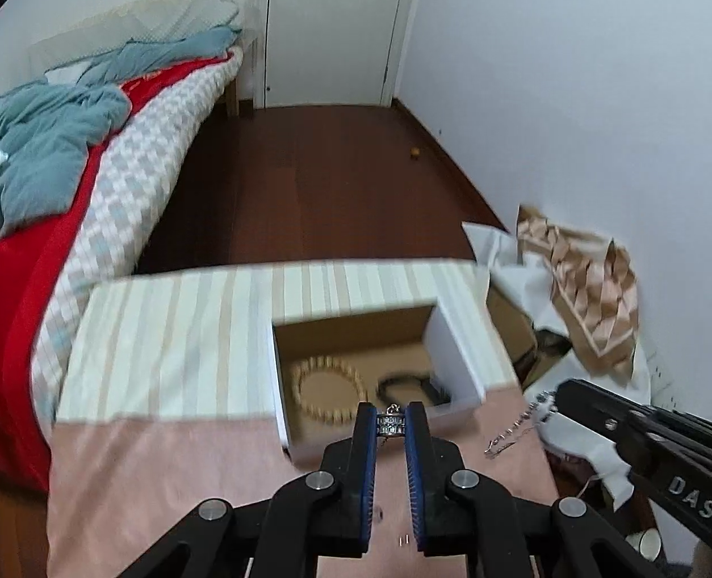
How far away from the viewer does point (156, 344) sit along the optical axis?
37.2 centimetres

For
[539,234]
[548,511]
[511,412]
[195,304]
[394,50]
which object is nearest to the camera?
[548,511]

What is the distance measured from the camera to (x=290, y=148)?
166.0 cm

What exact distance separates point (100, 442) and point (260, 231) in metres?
1.008

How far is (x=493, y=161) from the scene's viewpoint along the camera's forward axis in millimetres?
1254

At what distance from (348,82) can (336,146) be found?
0.734 m

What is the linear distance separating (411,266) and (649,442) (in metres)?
0.426

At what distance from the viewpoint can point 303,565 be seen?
45mm

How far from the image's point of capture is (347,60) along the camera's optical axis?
1933 millimetres

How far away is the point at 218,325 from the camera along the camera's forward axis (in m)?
0.397

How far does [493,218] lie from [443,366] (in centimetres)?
111.3

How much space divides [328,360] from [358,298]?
4.01 inches

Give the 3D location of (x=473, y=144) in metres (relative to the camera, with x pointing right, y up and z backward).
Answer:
(0.499, 0.649, -1.385)

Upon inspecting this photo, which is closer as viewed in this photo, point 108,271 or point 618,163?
point 108,271

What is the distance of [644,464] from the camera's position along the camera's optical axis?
0.077 m

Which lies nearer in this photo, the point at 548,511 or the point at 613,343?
the point at 548,511

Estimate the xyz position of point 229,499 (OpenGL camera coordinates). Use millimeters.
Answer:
(-124, -193, -270)

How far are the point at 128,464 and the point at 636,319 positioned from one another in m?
0.985

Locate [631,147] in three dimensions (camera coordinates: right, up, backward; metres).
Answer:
(0.670, 0.379, -0.617)

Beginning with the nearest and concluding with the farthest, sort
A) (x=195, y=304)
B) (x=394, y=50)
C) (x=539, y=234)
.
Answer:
1. (x=195, y=304)
2. (x=539, y=234)
3. (x=394, y=50)

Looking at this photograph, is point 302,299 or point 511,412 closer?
point 511,412

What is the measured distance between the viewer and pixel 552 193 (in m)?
0.954

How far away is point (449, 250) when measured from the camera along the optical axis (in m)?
1.246
